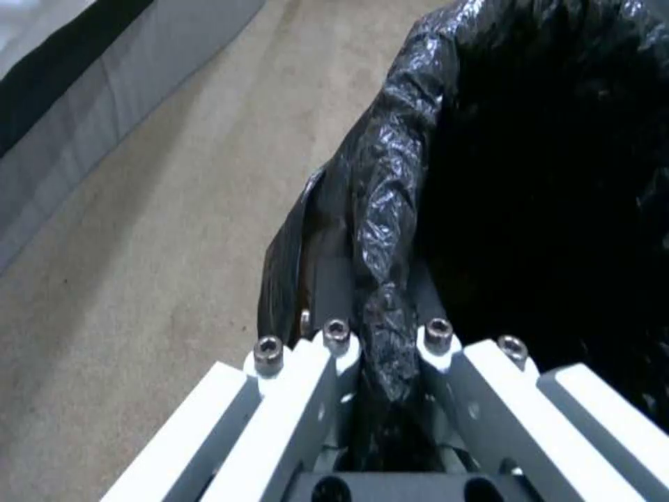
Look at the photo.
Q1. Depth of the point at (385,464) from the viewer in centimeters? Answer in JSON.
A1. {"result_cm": 9.2}

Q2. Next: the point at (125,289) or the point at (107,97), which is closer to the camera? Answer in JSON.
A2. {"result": "point at (125,289)"}

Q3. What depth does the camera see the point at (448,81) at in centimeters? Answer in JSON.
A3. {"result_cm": 13.5}

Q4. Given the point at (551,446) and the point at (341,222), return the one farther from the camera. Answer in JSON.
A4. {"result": "point at (341,222)"}

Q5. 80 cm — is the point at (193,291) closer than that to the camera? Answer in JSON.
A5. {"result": true}

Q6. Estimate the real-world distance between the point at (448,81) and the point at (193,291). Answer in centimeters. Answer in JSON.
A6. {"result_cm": 54.1}

